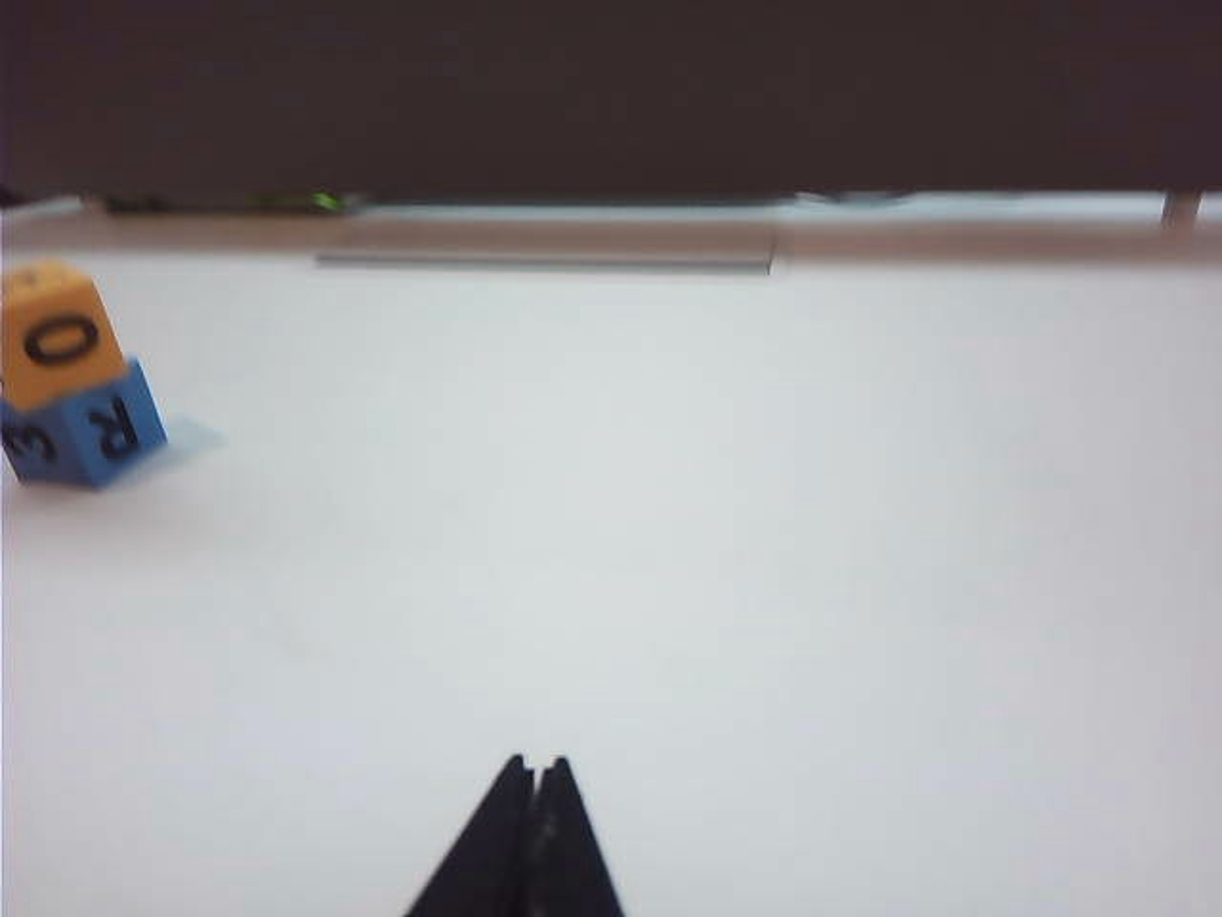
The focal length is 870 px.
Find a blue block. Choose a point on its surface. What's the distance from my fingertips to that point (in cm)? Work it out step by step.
Where the fingertips would meet: pixel (540, 794), depth ≈ 9.6 cm
Blue block: pixel (90, 434), depth ≈ 41.8 cm
Ahead = object depth − fingertip depth = 41.8 − 9.6 = 32.2 cm
Right of the fingertips ≈ -24.6 cm
Down from the fingertips ≈ -4.7 cm
Straight-line distance = √(ahead² + right² + down²) = √(32.2² + (-24.6)² + (-4.7)²) = 40.8 cm
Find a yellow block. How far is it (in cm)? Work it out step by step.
Position in the image: (62, 352)
Edges: (24, 268), (69, 392)
Apparent size = √((69 − 24)² + (392 − 268)²) = 132 px
True size ≈ 6.3 cm
Depth = focal length × true size / apparent size = 870 × 6.3 / 132 = 41.5 cm
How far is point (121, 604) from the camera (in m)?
0.35
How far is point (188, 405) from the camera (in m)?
0.50
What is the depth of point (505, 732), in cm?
28.1
